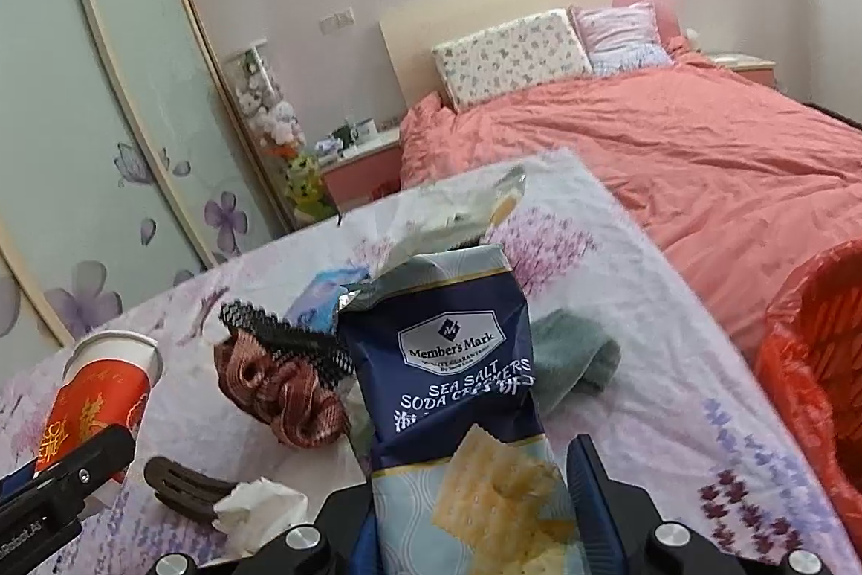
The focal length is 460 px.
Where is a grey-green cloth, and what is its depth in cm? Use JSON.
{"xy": [574, 364], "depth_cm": 19.8}
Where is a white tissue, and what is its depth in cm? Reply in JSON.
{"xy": [261, 513], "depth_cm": 15.4}
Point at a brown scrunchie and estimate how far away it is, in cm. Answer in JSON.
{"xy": [284, 402], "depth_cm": 19.3}
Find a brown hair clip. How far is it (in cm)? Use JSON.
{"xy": [183, 491], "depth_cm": 21.9}
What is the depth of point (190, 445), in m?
0.268
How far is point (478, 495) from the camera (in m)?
0.095
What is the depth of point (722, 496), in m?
0.160
